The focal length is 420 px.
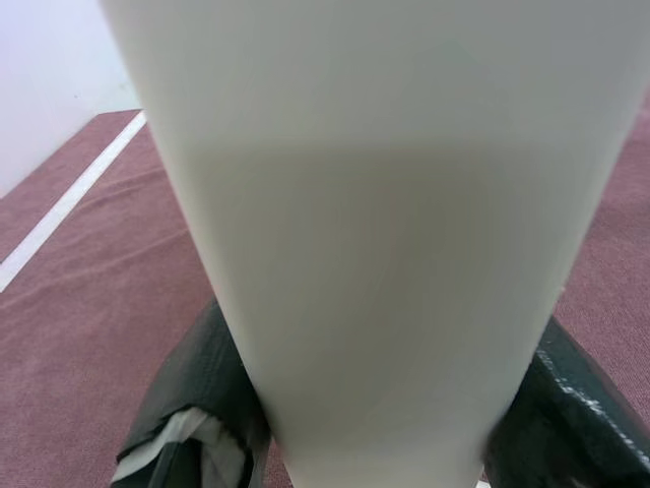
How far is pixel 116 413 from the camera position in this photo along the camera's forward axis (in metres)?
0.224

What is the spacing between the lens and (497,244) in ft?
0.193

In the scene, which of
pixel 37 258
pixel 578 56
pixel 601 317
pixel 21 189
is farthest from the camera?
pixel 21 189

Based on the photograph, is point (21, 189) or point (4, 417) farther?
point (21, 189)

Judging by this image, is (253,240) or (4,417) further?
(4,417)

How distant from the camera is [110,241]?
0.360 metres

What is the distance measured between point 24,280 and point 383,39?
0.390 m

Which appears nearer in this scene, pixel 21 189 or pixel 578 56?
pixel 578 56

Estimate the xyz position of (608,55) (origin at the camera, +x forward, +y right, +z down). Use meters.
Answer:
(0.045, 0.030, -0.020)

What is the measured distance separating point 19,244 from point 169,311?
20.7 cm

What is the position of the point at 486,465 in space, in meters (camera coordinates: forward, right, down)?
(0.069, 0.026, 0.037)

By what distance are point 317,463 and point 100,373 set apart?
22.8 cm

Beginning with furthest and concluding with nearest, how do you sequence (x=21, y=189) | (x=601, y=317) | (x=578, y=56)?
1. (x=21, y=189)
2. (x=601, y=317)
3. (x=578, y=56)

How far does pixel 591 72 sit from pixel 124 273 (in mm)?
336

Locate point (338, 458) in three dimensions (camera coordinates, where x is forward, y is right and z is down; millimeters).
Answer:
(68, 1, 36)

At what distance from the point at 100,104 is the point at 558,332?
0.748 meters

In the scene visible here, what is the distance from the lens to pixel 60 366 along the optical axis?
25.7cm

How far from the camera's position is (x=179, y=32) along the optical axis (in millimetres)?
47

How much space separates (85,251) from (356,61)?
1.227 feet

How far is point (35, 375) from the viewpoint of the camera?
0.834ft

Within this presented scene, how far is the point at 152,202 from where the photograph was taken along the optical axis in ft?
1.321

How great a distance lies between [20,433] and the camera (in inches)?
8.82

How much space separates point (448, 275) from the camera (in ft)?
0.201
